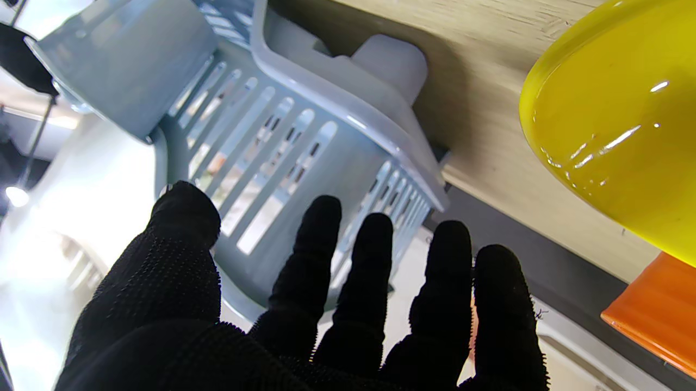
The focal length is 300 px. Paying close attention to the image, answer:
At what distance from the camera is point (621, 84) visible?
7.9 centimetres

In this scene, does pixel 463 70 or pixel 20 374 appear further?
pixel 20 374

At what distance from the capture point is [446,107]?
0.824 ft

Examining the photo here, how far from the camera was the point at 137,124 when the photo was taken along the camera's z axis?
0.215 metres

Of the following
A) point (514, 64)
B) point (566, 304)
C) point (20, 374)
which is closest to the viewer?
point (514, 64)

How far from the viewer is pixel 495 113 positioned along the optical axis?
8.30 inches

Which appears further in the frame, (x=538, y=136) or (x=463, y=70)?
(x=463, y=70)

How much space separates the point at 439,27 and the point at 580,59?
11.0 centimetres

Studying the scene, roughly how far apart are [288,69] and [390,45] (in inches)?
2.74

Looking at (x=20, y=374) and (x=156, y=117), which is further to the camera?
(x=20, y=374)

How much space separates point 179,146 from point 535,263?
525mm

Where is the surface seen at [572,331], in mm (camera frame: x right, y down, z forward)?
(347, 193, 435)

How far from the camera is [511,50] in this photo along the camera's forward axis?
0.144 meters

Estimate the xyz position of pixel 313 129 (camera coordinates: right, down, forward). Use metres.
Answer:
(-0.016, -0.047, 0.196)

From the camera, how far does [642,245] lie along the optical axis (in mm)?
256

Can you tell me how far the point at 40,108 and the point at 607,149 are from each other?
3502 mm

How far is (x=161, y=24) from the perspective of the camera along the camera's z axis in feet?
0.677

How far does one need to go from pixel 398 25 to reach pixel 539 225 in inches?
14.70

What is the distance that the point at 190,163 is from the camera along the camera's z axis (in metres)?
0.226

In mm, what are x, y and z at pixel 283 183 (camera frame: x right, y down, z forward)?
(-36, -11, 194)

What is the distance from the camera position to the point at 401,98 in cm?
18.9

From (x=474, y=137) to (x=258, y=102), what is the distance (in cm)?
19.3

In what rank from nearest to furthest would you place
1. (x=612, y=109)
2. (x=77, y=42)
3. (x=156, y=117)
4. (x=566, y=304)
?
(x=612, y=109) → (x=77, y=42) → (x=156, y=117) → (x=566, y=304)
